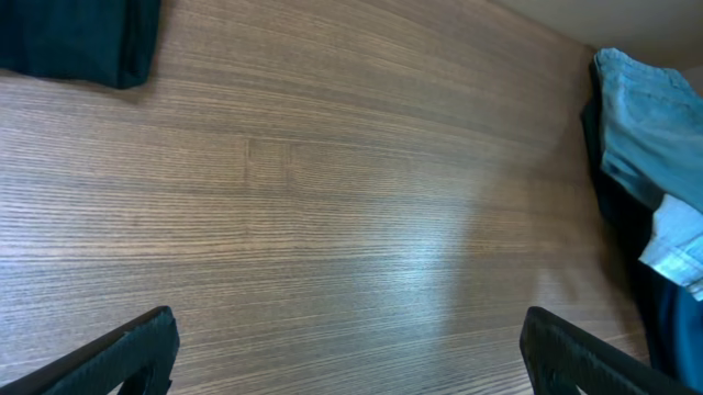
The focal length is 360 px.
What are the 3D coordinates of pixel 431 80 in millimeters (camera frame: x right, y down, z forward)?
(95, -142, 429)

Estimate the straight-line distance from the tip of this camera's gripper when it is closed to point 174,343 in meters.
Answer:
0.05

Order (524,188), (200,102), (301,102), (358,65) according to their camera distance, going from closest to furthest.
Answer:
(200,102) → (301,102) → (358,65) → (524,188)

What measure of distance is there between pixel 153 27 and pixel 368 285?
27.1 centimetres

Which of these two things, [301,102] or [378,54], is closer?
[301,102]

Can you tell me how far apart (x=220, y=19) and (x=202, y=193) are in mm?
160

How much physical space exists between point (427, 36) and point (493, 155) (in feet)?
0.56

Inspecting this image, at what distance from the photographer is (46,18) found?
20.9cm

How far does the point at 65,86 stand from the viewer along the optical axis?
24.3cm

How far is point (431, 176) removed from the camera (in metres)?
0.39

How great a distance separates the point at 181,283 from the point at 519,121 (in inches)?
18.36

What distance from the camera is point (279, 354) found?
0.883 feet

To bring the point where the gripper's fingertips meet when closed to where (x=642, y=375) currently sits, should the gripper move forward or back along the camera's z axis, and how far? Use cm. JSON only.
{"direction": "back", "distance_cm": 3.5}

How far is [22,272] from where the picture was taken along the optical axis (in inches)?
8.26

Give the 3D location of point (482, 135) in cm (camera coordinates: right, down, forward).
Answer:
(16.6, -8.0, 45.2)

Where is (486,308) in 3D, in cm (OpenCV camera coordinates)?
(14.5, 11.9, 38.4)

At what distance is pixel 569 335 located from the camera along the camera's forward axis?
7.6 centimetres

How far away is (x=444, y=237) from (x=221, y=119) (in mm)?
247

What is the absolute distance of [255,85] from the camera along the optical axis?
31.4cm

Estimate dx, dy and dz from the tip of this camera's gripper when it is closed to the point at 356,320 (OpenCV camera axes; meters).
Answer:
(0.005, 0.072, 0.212)

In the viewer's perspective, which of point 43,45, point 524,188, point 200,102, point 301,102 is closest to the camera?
point 43,45

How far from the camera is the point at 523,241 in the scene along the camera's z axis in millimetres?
442

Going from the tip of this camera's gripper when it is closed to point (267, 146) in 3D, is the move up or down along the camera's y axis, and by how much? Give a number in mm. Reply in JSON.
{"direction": "up", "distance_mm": 78}

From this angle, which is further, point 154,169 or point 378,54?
point 378,54

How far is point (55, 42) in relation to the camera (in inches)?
8.46

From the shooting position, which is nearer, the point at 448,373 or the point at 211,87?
the point at 211,87

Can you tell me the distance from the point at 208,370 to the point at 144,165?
15.2 cm
